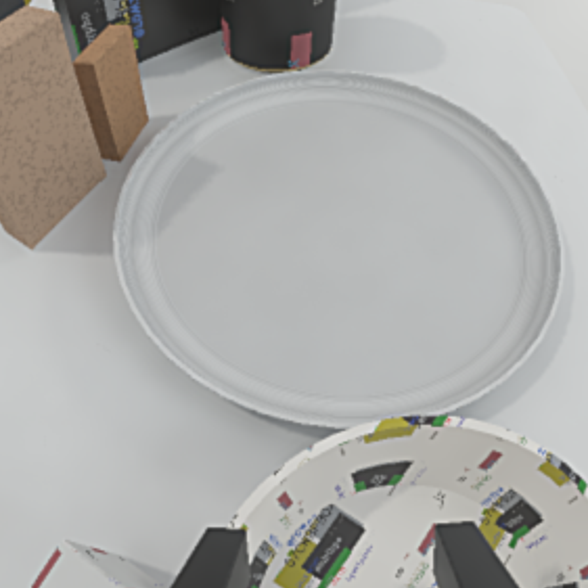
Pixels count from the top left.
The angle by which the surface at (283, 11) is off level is 90 degrees.
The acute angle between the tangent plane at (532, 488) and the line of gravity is 14 degrees.
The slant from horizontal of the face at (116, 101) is 90 degrees.
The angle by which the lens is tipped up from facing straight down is 32 degrees.
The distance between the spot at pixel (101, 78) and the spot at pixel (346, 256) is 0.15 metres.
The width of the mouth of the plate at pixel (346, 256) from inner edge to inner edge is 0.21 metres.
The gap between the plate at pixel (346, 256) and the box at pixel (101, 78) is 0.02 metres.
